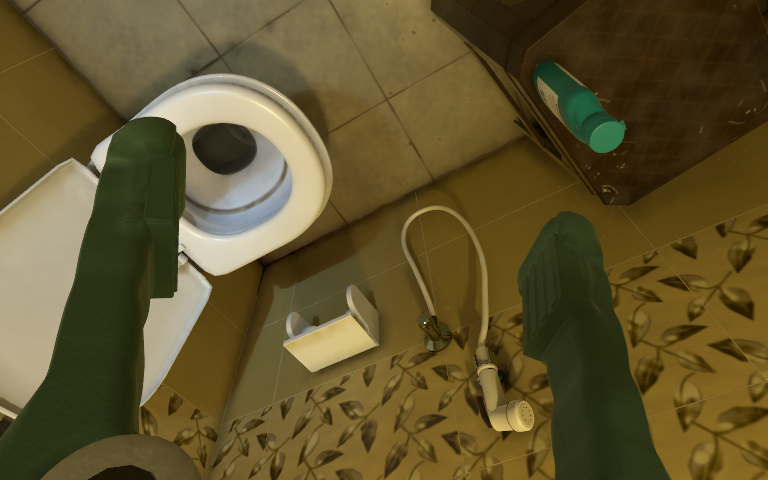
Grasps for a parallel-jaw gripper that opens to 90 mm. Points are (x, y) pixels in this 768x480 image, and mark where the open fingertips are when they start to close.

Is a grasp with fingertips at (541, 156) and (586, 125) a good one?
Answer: No

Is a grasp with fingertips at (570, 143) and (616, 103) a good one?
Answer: Yes

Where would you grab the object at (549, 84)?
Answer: [[569, 137], [618, 107]]

